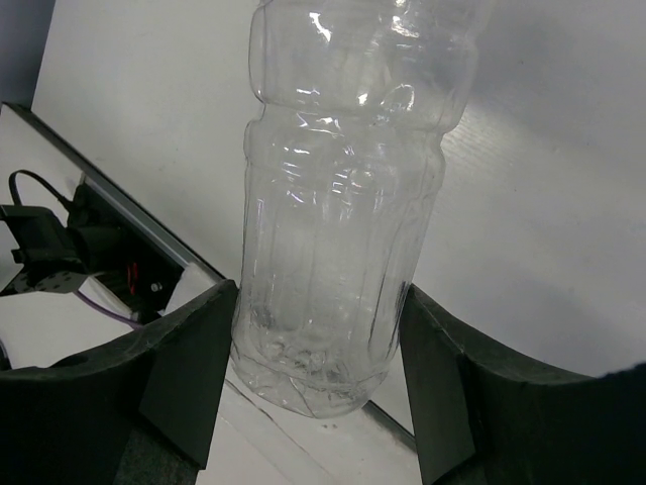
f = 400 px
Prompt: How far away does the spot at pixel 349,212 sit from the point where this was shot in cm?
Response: 14.7 centimetres

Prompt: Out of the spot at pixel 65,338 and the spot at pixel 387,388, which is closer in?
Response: The spot at pixel 387,388

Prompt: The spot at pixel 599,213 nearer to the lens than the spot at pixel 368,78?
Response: No

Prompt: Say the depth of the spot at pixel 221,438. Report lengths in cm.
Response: 48.4 centimetres

